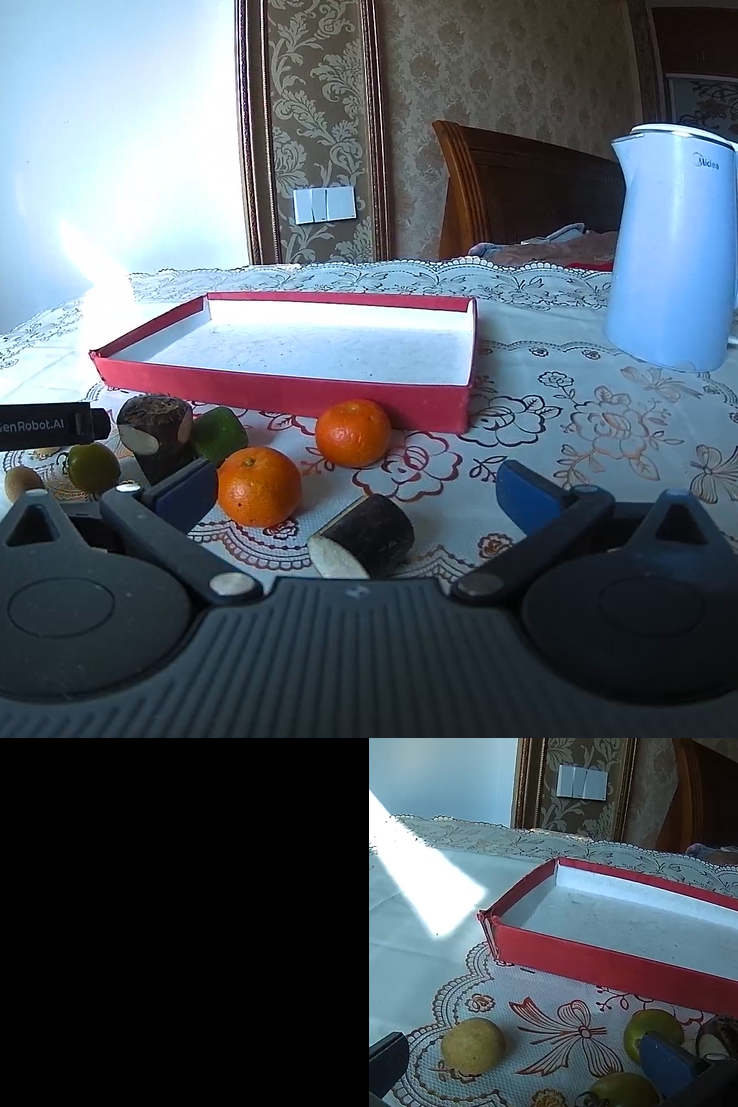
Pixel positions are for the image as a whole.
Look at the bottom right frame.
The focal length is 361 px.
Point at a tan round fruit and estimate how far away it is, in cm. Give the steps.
Location: (472, 1045)
Edge pixels: (444, 1063), (502, 1032)
Size in pixels = √((502 - 444)² + (1063 - 1032)²) = 66 px
Actual size ≈ 3.2 cm
Depth = focal length · actual size / size in pixels = 361 · 3.2 / 66 = 17.5 cm
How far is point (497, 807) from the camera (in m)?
0.880
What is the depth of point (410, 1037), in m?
0.188
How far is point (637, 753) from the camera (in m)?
1.021
